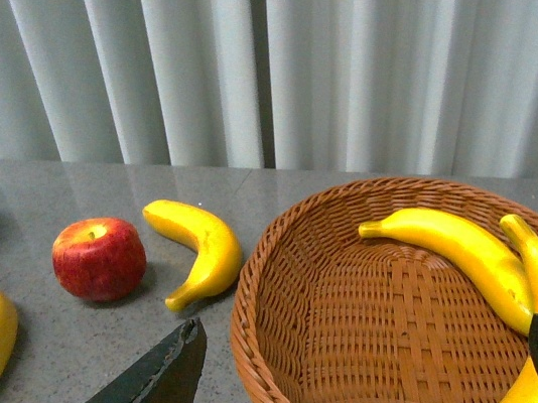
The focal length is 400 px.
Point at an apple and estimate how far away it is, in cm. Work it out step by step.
Pixel: (97, 252)
Edges: (96, 217), (102, 300)
Size in pixels = sqrt((102 - 96)**2 + (300 - 217)**2) = 83 px
Physical size ~ 7.1 cm
Distance from the camera = focal length * physical size / size in pixels = 400 * 7.1 / 83 = 34.2 cm
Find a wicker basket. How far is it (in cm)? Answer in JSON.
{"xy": [375, 358], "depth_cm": 28.5}
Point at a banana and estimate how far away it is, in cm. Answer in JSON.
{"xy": [186, 224], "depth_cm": 40.1}
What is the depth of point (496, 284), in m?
0.309
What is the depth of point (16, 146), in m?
0.664
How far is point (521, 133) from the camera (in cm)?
59.4
